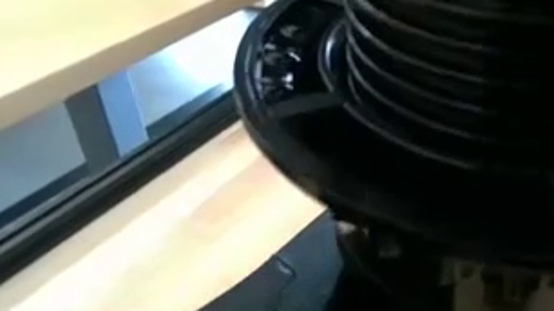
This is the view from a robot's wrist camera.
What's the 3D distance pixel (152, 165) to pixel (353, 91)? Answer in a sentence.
Pixel (152, 165) and pixel (353, 91) are 41.7 centimetres apart.
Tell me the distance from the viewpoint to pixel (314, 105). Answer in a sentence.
Looking through the camera, pixel (314, 105) is about 6.5 centimetres away.
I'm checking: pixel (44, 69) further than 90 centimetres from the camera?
no
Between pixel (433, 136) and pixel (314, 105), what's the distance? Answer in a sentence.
Going straight from pixel (433, 136) to pixel (314, 105) covers 1.4 centimetres.
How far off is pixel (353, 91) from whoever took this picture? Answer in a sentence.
From the viewpoint of this photo, pixel (353, 91) is 6.6 centimetres away.
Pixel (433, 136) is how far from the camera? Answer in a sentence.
Judging by eye, pixel (433, 136) is 5.9 centimetres from the camera.
